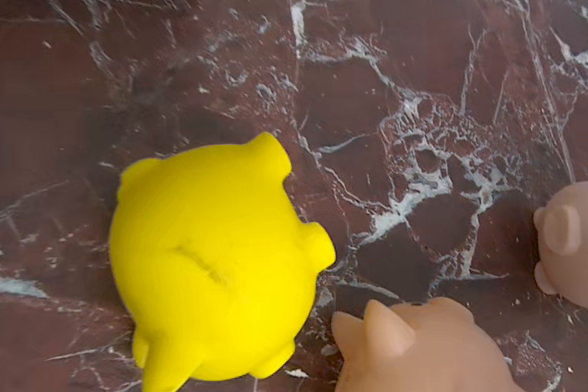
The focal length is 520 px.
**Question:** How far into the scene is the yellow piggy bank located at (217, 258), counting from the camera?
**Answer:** roughly 23.9 cm

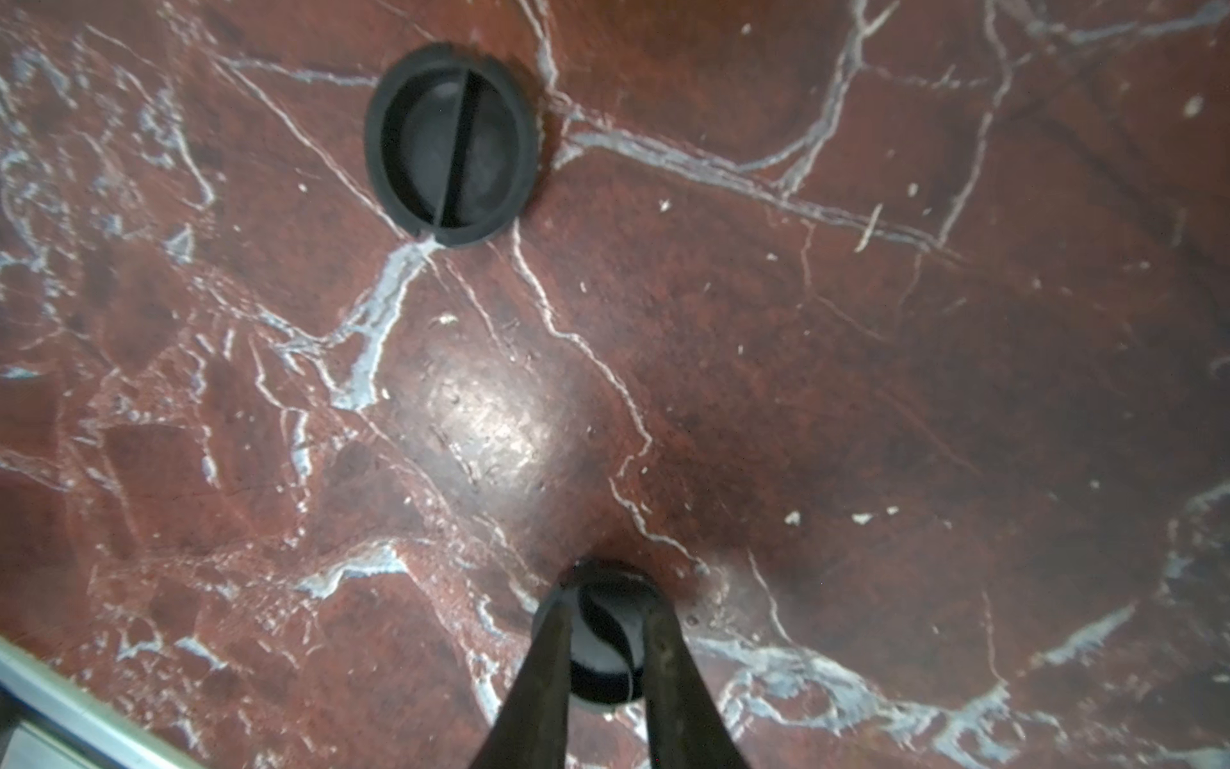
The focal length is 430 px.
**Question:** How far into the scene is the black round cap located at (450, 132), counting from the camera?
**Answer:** roughly 8.9 cm

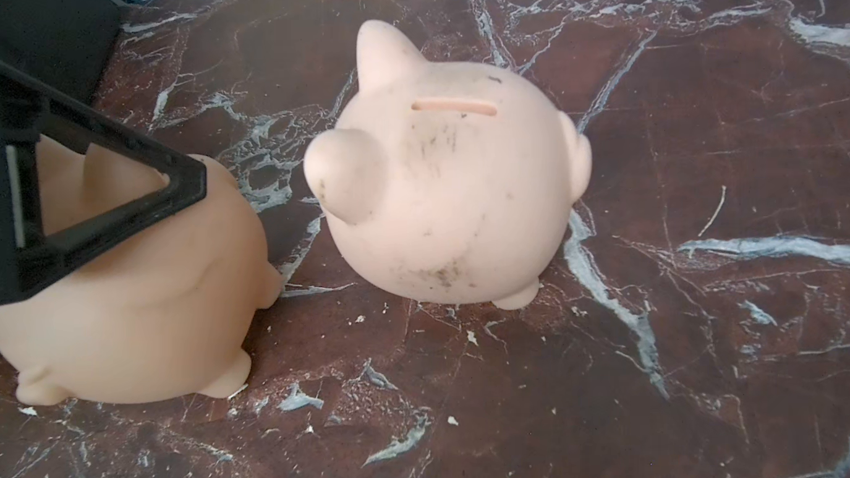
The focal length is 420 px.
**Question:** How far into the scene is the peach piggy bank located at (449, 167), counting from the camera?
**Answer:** roughly 15.1 cm

